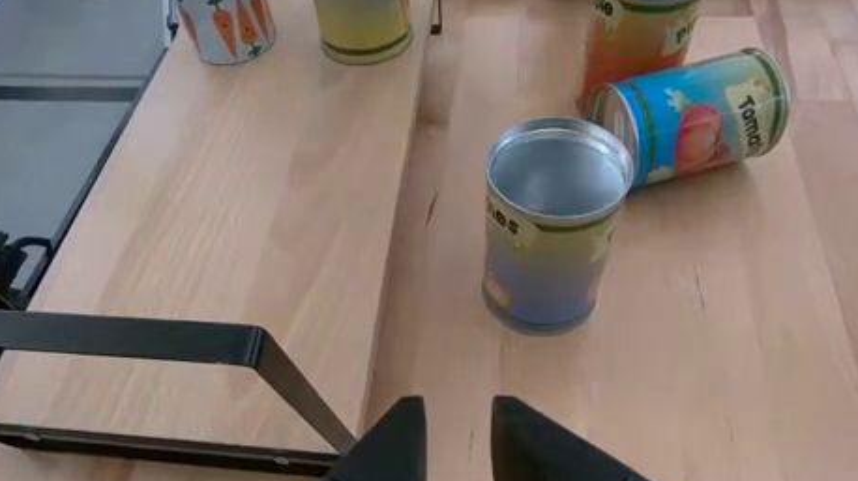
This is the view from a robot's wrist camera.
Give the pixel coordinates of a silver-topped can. (555, 218)
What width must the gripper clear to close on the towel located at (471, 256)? Not found.
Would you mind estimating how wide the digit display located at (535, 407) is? No digit display in view.
